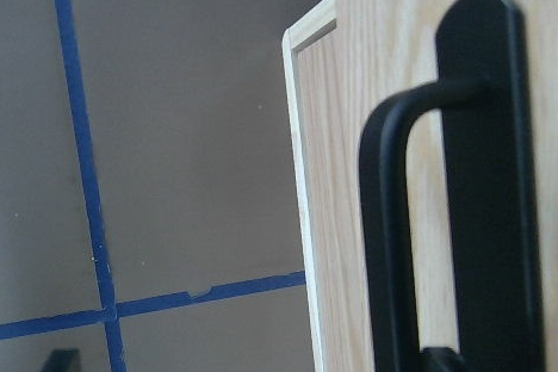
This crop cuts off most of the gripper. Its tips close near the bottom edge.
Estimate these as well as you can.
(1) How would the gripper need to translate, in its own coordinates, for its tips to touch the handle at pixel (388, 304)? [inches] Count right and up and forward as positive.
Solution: (1.4, 0.9, -0.5)
